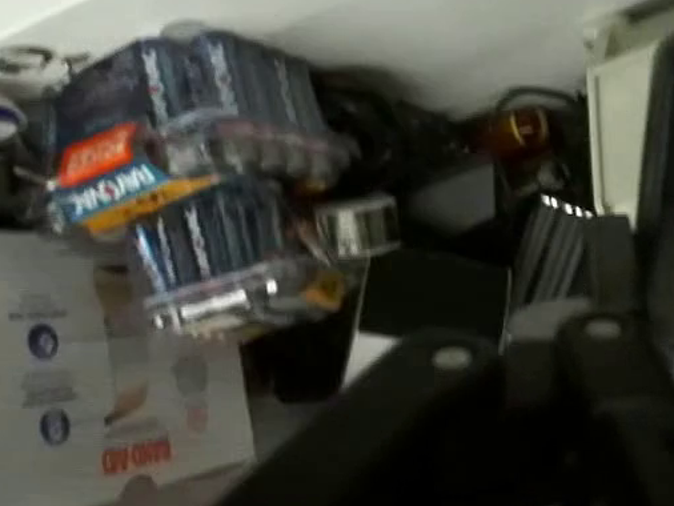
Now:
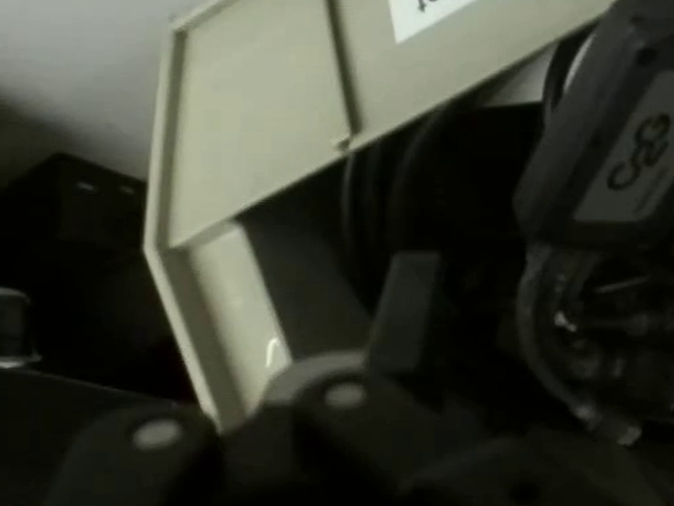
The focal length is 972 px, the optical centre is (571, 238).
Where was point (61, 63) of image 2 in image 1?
[447, 57]
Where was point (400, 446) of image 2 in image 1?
on the gripper
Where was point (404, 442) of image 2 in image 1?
on the gripper
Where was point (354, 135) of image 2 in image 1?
out of view
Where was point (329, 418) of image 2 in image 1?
on the gripper
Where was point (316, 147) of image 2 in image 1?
out of view
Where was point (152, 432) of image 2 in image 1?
on the gripper
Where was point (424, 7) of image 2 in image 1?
out of view
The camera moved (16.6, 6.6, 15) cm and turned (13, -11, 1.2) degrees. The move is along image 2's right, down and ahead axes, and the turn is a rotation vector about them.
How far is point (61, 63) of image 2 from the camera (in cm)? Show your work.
Same point in image 1: (447, 57)
Lens distortion: small
With the camera's turn undone = (447, 57) rotated by (-13, 11, -1.2) degrees = (634, 281)
Parallax in x = 634 - 61 = 573 px
Pixels from centre = 634 - 571 = 63 px
Depth = (focal length × move right - pixels from centre × move ahead) / parallax = (972 × 16.6 - 63 × 15) / 573 = (16135.2 - 945) / 573 = 15190.2 / 573 = 26.5 cm
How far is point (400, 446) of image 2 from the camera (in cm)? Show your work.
Same point in image 1: it moves with the camera, so can't triangulate
Depth ≈ 10.2 cm
